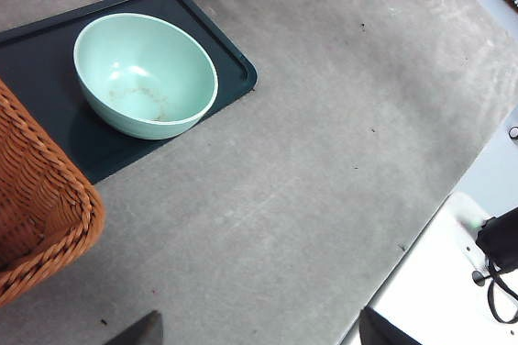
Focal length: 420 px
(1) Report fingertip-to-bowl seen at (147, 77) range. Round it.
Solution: 37 cm
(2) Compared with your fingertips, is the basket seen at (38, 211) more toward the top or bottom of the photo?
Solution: top
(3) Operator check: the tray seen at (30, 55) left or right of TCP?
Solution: left
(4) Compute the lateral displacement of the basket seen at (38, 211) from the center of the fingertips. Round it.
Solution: left: 17 cm
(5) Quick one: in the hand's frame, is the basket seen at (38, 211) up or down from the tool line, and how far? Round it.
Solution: down: 3 cm
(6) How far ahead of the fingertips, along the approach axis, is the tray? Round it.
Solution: 31 cm
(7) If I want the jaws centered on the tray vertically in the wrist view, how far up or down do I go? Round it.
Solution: up: 8 cm
